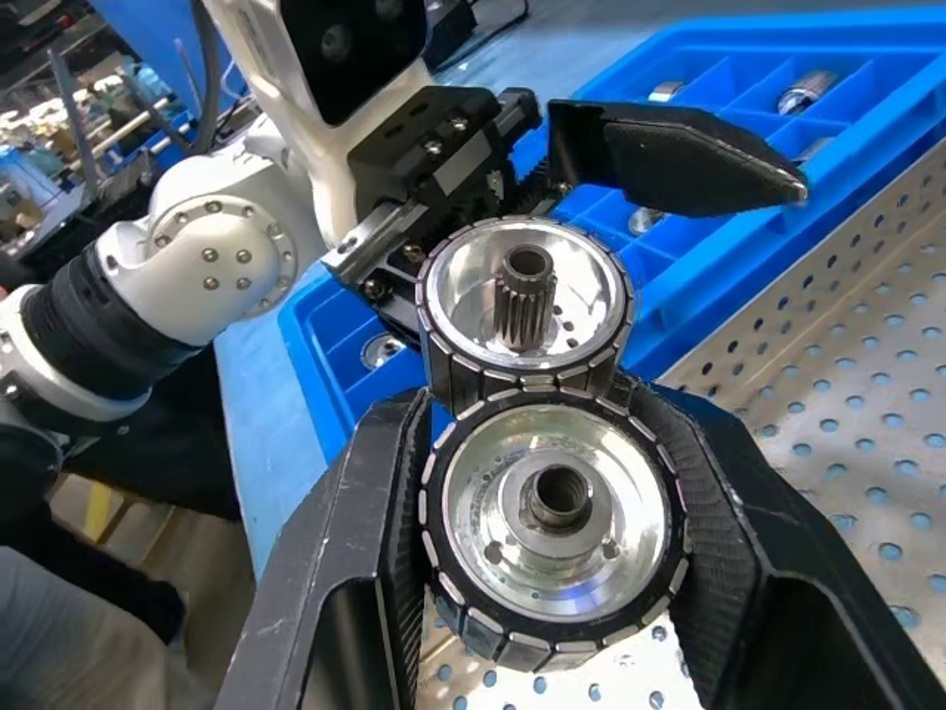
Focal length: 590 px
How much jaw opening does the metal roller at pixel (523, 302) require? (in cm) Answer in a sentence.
The metal roller at pixel (523, 302) has a width of 3.5 cm.

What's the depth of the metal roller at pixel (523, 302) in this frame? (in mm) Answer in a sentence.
Relative to the camera, the metal roller at pixel (523, 302) sits at a depth of 91 mm.

